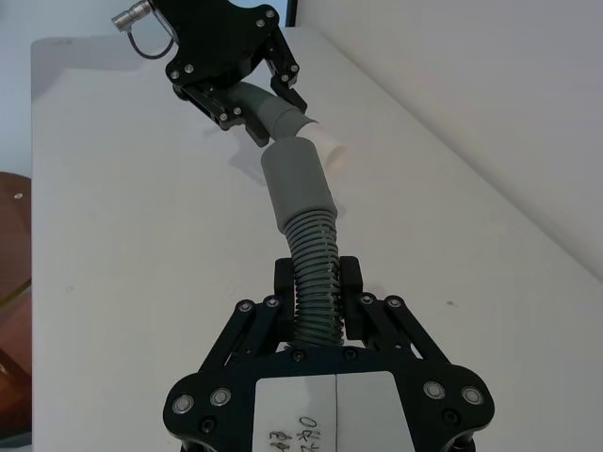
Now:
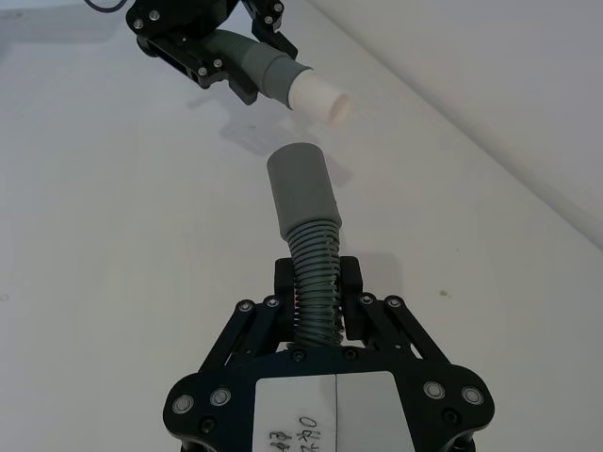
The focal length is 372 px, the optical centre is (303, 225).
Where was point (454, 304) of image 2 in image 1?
[457, 316]
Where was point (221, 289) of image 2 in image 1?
[254, 295]
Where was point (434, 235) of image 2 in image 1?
[440, 256]
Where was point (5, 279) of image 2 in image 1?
[64, 278]
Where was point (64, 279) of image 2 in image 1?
[116, 280]
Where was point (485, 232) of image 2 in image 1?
[485, 254]
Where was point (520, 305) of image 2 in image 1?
[515, 319]
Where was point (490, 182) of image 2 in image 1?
[489, 210]
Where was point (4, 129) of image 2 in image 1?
[57, 146]
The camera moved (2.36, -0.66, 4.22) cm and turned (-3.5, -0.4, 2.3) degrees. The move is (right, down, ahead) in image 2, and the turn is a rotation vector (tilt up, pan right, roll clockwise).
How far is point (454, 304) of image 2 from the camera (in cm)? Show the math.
In image 1: (457, 316)
Lens distortion: small
With the camera's turn undone = (457, 316) rotated by (3.5, 0.4, -2.3) degrees = (461, 286)
Disparity in y = 286 − 304 = -18 px
Pixels from centre = 286 − 225 = 61 px
Depth = (focal length × move down − pixels from centre × move ahead) ÷ disparity = (372 × (-0.66) − 61 × 4.22) ÷ (-18) = (-245.52 − 257.42) ÷ (-18) = -502.94 ÷ (-18) = 27.9 cm
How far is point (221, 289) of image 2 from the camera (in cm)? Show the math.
In image 1: (254, 295)
Lens distortion: small
With the camera's turn undone = (254, 295) rotated by (3.5, 0.4, -2.3) degrees = (259, 273)
Disparity in x = 259 − 221 = 38 px
Pixels from centre = 259 − 303 = -44 px
Depth = (focal length × move right − pixels from centre × move ahead) ÷ disparity = (372 × 2.36 − (-44) × 4.22) ÷ 38 = (877.92 − (-185.68)) ÷ 38 = 1063.6 ÷ 38 = 28.0 cm
